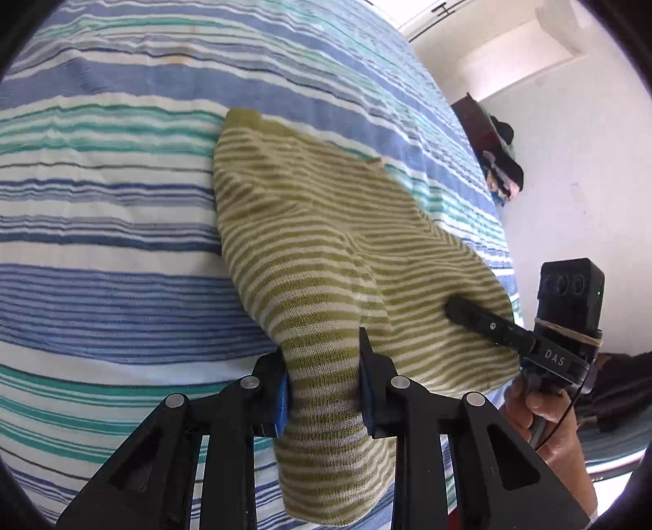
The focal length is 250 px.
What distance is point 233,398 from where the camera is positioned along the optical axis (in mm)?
71

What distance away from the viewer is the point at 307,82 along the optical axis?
230 millimetres

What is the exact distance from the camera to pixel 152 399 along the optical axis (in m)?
0.10

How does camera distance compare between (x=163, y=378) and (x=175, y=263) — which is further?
(x=175, y=263)

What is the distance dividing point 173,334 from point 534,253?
2.03 meters

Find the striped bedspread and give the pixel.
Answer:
(101, 228)

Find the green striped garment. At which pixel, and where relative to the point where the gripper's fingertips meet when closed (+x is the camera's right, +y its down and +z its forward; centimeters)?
(309,245), offset (-0.6, -4.6, -1.4)

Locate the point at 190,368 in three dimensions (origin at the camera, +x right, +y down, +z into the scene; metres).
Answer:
(-0.072, 0.054, 0.115)

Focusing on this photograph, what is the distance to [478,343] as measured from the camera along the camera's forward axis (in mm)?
172

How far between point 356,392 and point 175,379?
94 mm

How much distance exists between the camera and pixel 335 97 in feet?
0.81

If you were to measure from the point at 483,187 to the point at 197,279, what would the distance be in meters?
0.68

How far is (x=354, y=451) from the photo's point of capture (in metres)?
0.08

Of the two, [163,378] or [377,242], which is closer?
[163,378]

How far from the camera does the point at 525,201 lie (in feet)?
4.51

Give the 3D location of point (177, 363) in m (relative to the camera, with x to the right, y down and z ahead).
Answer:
(-0.078, 0.050, 0.112)

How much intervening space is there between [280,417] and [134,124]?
201mm

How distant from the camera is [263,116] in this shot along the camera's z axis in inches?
7.23

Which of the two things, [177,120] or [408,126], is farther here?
[408,126]
